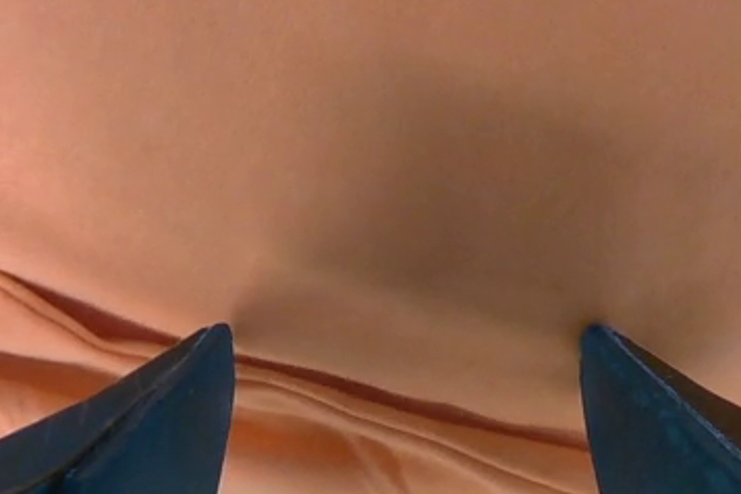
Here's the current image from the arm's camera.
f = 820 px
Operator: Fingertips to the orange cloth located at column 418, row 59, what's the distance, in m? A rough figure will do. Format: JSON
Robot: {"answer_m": 0.05}
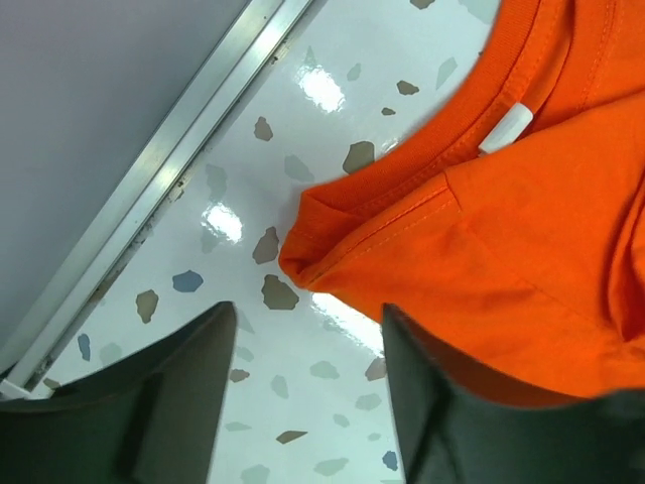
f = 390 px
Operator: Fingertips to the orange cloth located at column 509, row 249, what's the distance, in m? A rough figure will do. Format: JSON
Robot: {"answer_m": 0.12}
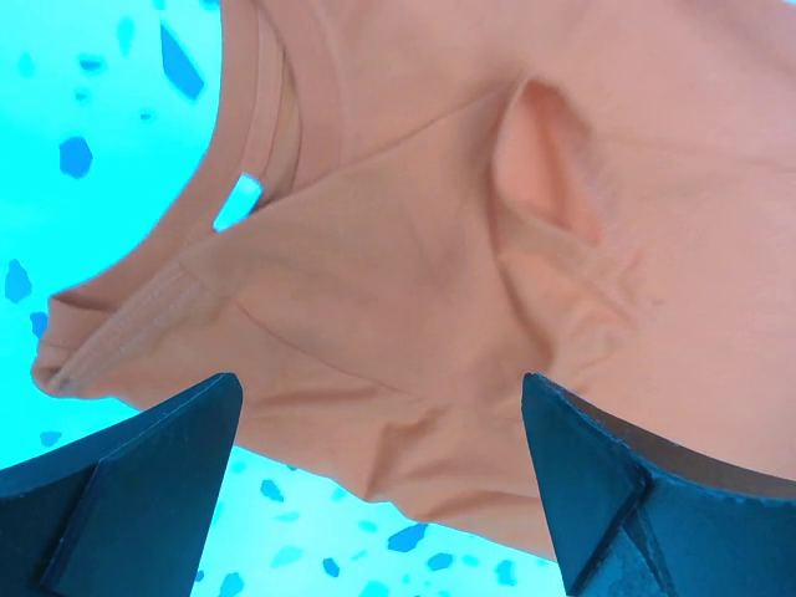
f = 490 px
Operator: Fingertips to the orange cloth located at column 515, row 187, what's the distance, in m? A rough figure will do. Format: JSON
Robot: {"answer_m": 0.13}
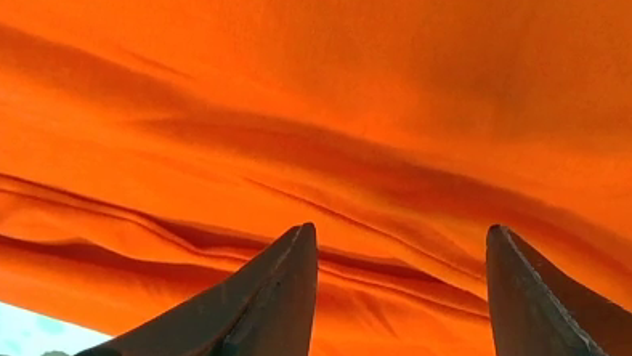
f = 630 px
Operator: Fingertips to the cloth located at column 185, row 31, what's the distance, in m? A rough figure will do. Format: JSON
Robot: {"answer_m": 0.08}
